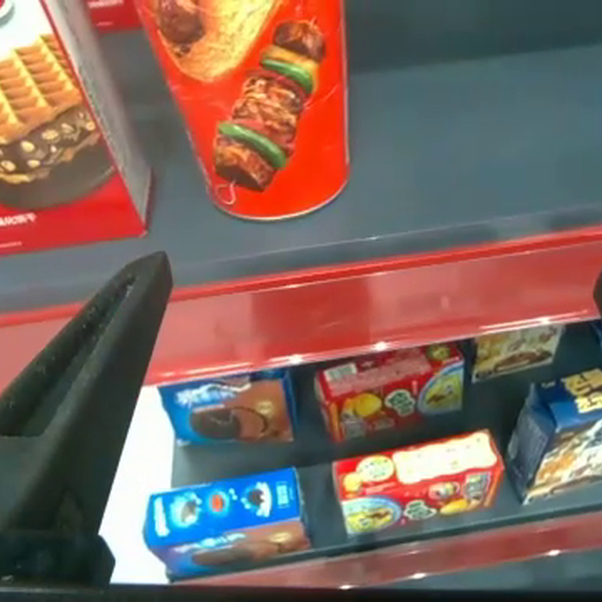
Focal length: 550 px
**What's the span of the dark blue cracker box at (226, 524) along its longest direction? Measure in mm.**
132

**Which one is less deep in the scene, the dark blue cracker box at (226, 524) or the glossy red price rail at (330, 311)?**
glossy red price rail

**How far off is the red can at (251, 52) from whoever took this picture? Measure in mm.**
184

